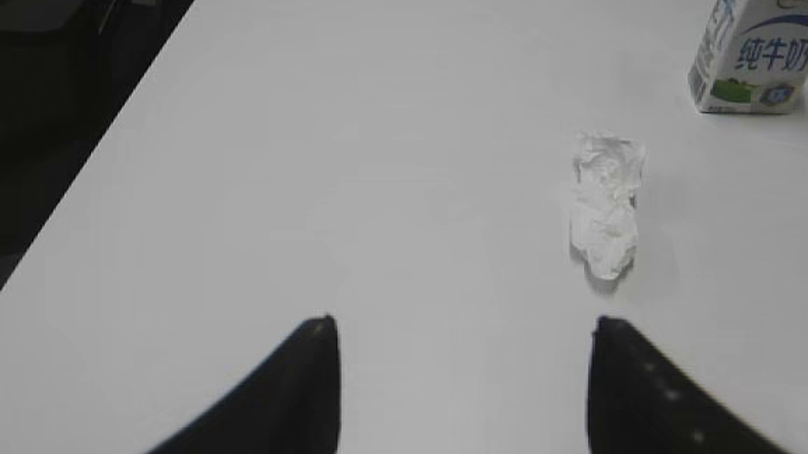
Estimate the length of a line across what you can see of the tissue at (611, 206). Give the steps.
Actual size ≈ 3.3 cm
Edges: (573, 203), (633, 209)
Apparent size = √((633 - 573)² + (209 - 203)²) = 60 px
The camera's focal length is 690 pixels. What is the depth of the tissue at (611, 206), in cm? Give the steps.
Distance from the camera = focal length · actual size / apparent size = 690 · 3.3 / 60 = 38.0 cm
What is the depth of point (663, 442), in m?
0.083
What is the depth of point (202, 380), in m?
0.341
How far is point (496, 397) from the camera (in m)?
0.338
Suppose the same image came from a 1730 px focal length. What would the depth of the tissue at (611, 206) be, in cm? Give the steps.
Distance from the camera = focal length · actual size / apparent size = 1730 · 3.3 / 60 = 95.2 cm
